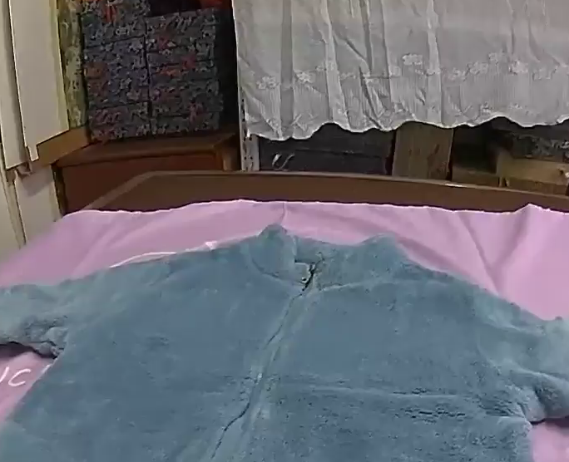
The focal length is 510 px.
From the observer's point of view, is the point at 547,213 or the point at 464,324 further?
the point at 547,213

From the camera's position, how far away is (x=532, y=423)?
0.30 metres

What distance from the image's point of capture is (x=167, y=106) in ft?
5.21

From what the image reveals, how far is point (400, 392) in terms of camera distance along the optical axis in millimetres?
322

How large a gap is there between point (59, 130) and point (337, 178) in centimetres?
113.4

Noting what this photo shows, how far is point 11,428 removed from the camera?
0.30 metres

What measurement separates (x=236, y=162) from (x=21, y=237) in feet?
2.36

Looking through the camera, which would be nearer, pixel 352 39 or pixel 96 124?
pixel 352 39

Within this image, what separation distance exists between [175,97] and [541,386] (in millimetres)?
1473

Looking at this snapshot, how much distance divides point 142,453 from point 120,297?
209 millimetres

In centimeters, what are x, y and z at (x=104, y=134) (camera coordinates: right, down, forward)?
(-61.9, -35.6, 167.2)

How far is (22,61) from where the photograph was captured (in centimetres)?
135.9

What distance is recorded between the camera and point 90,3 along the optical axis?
1.53m

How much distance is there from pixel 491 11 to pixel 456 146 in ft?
1.43

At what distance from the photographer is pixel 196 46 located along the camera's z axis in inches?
59.16

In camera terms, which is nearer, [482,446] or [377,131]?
[482,446]

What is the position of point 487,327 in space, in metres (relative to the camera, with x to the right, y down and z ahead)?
(0.164, 0.075, 0.384)

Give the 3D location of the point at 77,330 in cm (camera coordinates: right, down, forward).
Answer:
(-18.2, 7.8, 41.4)

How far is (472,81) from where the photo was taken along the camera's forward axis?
3.890 feet

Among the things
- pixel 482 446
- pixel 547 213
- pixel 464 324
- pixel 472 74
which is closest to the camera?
pixel 482 446

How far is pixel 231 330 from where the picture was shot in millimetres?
408

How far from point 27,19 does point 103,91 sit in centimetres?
38.8

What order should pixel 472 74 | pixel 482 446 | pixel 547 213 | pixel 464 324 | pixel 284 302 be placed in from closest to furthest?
pixel 482 446, pixel 464 324, pixel 284 302, pixel 547 213, pixel 472 74
